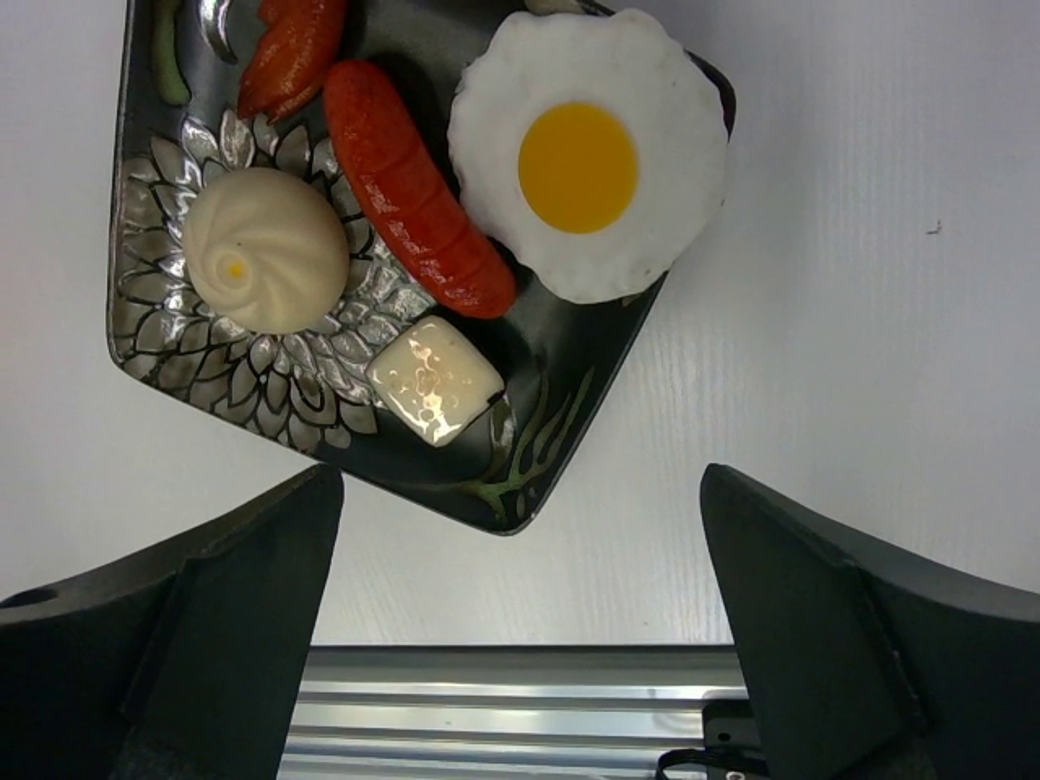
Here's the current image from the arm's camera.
If the fried egg near column 587, row 130 were stacked directly on top of the red sausage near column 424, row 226, which way would the fried egg near column 587, row 130 have to shift sideways in the image: right or left?
1) left 2) right
=> 1
Which way, left or right in the image, would the fried egg near column 587, row 130 be shoved if the red sausage were pushed straight into it?
1) left 2) right
=> 2
